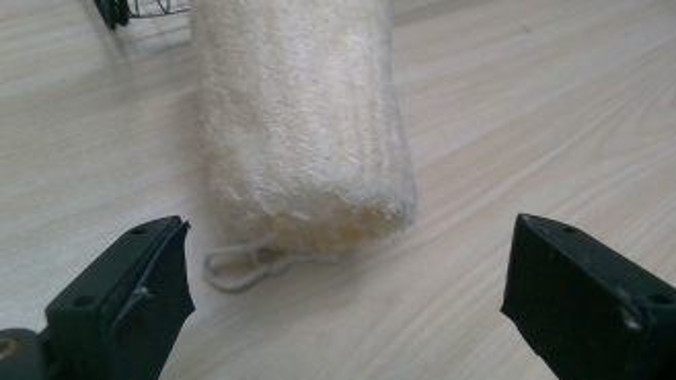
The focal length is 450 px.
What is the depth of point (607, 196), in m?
0.213
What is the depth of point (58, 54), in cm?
16.4
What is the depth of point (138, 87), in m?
0.167
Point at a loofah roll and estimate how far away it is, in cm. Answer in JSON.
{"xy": [301, 111], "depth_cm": 11.4}
